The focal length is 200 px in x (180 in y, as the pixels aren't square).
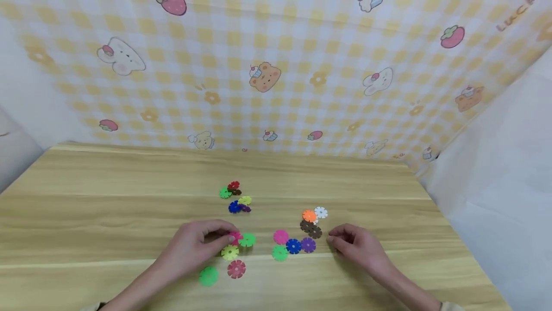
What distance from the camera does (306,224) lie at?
452 millimetres

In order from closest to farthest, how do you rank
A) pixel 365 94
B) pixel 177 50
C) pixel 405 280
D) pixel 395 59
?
pixel 405 280 → pixel 177 50 → pixel 395 59 → pixel 365 94

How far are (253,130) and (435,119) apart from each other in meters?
0.493

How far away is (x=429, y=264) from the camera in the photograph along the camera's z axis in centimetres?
42.4

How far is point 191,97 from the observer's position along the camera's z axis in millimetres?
436

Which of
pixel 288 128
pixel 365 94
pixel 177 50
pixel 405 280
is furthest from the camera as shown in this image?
pixel 288 128

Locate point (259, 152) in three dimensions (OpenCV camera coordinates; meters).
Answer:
(-0.059, -0.011, 0.590)

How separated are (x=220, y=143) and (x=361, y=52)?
407mm

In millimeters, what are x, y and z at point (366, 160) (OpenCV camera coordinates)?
(284, 17, 651)

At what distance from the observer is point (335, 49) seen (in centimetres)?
39.2

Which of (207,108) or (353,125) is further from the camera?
(353,125)

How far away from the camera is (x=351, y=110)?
0.495 m

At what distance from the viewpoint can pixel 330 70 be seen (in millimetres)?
424

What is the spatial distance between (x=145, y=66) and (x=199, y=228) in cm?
34.2

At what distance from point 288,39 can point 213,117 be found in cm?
24.6

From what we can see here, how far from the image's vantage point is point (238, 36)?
34.6cm

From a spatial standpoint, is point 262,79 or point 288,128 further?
point 288,128

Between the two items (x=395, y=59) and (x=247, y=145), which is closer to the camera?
(x=395, y=59)

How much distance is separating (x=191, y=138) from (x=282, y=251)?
14.78 inches

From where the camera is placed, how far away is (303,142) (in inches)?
22.67

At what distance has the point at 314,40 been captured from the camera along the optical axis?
37.6 cm

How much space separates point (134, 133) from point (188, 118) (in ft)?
0.477

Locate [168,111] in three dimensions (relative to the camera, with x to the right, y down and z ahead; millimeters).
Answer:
(-252, -112, 457)
